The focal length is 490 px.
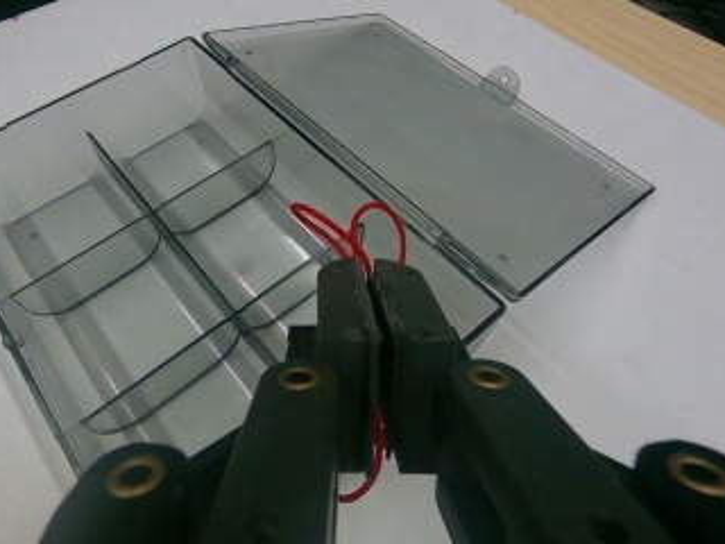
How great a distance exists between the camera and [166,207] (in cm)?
19.0

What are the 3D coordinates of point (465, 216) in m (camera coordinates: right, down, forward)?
(0.045, -0.024, 0.221)

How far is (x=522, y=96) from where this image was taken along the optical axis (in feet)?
0.871

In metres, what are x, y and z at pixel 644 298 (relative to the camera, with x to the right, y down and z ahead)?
(0.112, 0.010, 0.205)

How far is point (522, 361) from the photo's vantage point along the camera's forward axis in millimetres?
188

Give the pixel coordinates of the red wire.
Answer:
(343, 232)

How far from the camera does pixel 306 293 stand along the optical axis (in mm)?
196

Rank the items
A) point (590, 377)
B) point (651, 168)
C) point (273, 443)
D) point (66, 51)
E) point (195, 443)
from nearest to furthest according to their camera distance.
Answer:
point (273, 443), point (195, 443), point (590, 377), point (651, 168), point (66, 51)

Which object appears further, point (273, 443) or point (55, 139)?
point (55, 139)

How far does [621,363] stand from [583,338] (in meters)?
0.015

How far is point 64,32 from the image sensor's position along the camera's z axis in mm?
283

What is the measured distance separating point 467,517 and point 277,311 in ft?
0.435

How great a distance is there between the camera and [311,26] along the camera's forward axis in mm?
293

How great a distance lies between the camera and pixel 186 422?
0.169 m

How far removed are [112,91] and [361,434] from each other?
0.190 meters

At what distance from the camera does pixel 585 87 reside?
27.1 centimetres

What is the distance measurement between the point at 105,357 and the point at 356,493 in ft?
0.348

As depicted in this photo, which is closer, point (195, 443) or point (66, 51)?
point (195, 443)
